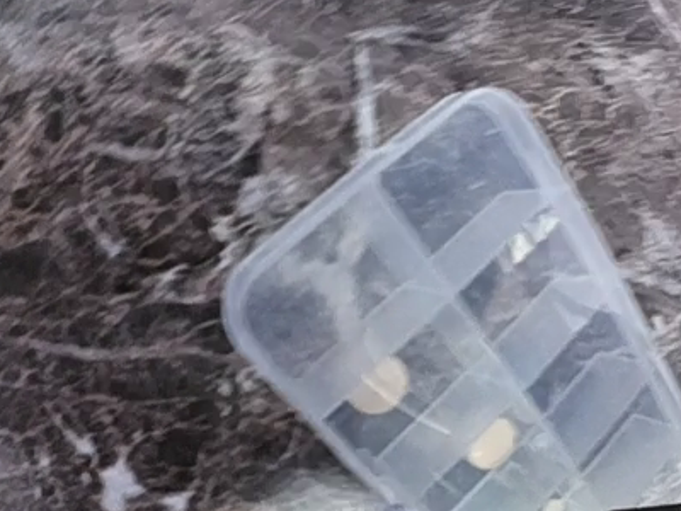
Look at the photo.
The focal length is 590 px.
- camera-nearest of pixel [557, 184] and pixel [138, 38]: Pixel [138, 38]
- camera-nearest of pixel [577, 382] and pixel [329, 295]: Pixel [329, 295]
- camera-nearest of pixel [496, 159] and pixel [130, 252]: Pixel [130, 252]
- measured depth of pixel [14, 188]: 9.3cm
- Euclidean distance pixel [138, 38] to pixel [329, 295]: 6.1cm
- straight-line distance pixel [557, 184] to pixel [130, 252]: 9.5cm
